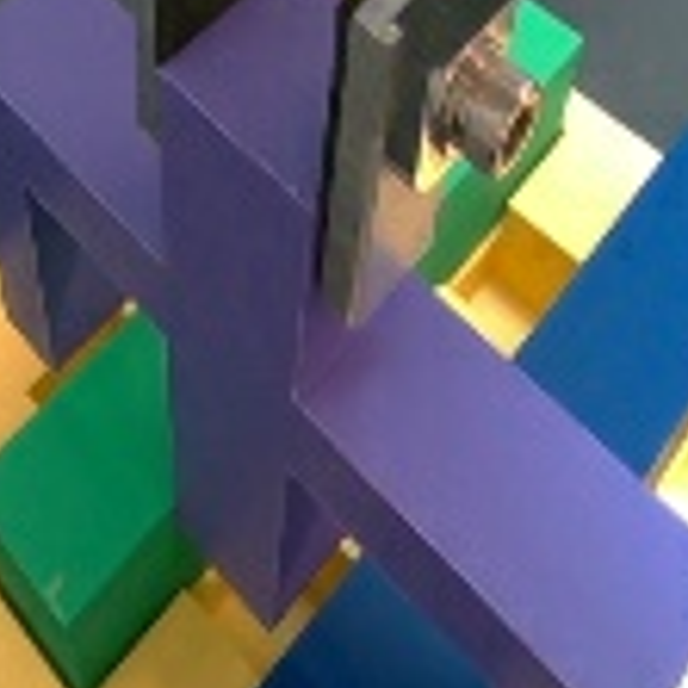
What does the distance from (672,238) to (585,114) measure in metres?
0.07

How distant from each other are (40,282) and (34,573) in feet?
0.16

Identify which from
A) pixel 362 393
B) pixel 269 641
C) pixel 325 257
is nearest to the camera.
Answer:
pixel 325 257

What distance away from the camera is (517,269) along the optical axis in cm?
31.2

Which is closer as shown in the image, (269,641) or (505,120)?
(505,120)

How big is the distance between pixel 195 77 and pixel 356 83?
3.6cm

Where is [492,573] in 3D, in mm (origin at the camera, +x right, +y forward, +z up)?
(22, 147, -26)

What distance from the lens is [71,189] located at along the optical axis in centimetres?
17.8

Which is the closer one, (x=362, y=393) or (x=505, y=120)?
(x=505, y=120)

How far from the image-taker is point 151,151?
7.09 inches

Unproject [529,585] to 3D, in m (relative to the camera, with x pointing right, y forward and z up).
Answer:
(0.027, 0.147, -0.027)

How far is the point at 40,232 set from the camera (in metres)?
0.20

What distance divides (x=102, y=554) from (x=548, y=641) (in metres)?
0.10

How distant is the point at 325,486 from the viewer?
0.16 m

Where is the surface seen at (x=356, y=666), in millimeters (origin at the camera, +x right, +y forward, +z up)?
(2, 196, -49)

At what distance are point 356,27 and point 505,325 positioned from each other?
0.679 ft

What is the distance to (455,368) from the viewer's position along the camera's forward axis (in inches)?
6.47

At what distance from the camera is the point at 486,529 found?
15.1 cm

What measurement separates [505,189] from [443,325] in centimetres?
13.5

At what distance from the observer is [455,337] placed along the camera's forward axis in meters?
0.17

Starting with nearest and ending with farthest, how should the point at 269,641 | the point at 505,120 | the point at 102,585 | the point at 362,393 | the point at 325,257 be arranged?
the point at 505,120 → the point at 325,257 → the point at 362,393 → the point at 102,585 → the point at 269,641

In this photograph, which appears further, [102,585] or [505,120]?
[102,585]

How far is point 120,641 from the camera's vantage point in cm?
21.8
